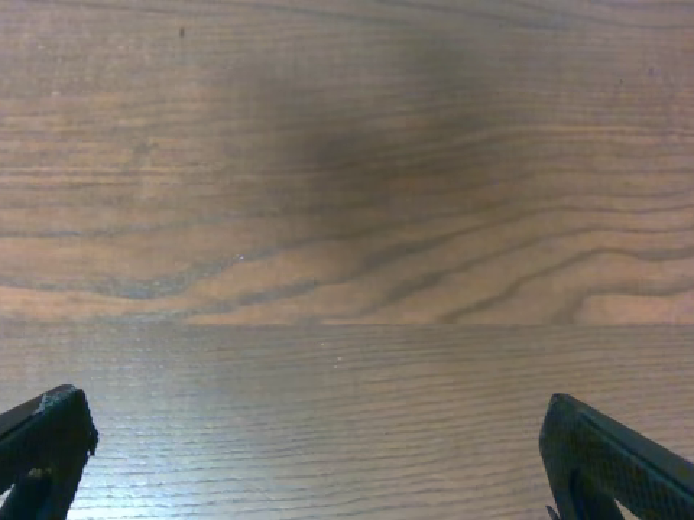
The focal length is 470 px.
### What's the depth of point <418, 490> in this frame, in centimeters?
Roughly 25.2 cm.

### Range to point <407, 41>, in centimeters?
Roughly 30.3 cm.

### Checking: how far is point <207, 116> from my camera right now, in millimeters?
Roughly 273 mm.

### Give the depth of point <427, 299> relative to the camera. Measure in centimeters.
Roughly 27.2 cm.

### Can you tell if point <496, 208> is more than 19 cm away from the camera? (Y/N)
Y.

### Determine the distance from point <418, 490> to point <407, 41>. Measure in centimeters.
Roughly 26.7 cm.

